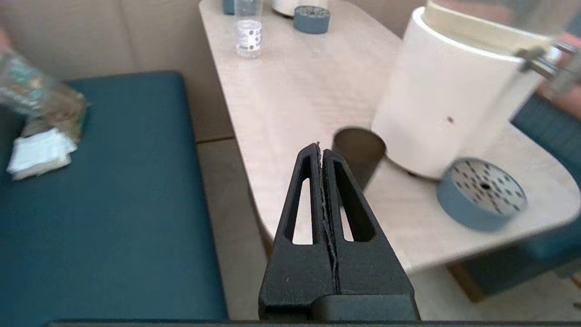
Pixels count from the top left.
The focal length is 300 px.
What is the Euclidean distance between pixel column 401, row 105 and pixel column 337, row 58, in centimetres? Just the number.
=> 44.6
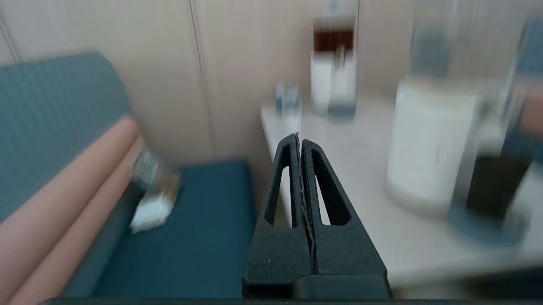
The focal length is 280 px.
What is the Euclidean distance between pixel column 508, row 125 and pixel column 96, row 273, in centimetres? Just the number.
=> 113.1
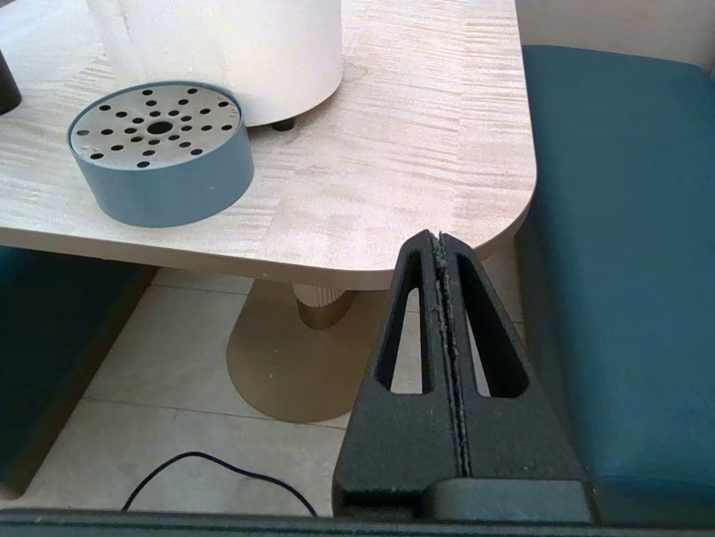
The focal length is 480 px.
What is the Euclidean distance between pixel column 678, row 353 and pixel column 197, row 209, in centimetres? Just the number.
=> 54.9
